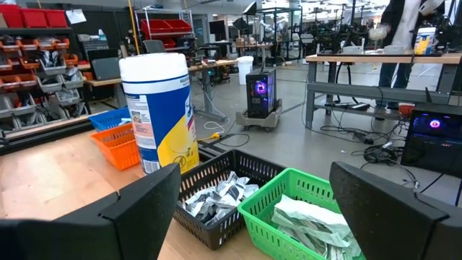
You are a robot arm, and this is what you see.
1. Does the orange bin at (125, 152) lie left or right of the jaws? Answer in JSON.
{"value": "left"}
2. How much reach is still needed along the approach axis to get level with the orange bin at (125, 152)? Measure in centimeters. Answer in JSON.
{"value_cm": 30.6}
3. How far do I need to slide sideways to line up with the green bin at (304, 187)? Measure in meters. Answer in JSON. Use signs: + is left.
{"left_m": -0.087}
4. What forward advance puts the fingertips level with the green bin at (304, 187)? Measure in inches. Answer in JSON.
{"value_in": 6.8}
